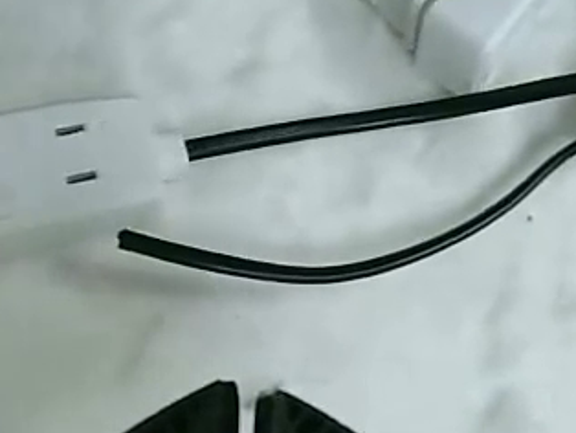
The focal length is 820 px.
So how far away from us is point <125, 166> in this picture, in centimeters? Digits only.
21
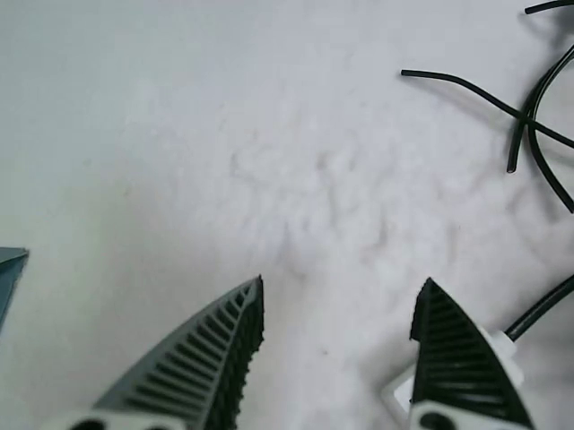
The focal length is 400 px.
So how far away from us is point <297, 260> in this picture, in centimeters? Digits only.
20
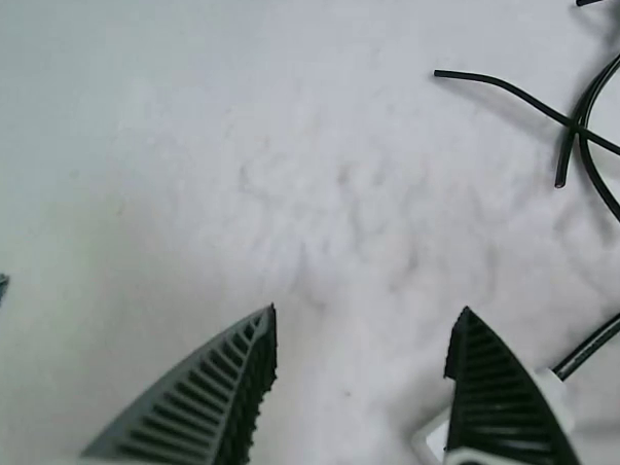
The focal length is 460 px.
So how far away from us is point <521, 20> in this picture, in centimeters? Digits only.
25
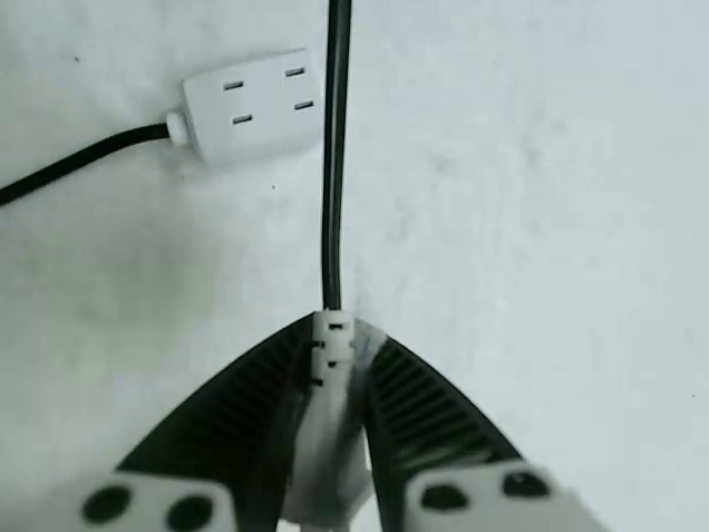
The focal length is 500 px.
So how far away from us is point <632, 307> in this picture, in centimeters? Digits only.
21
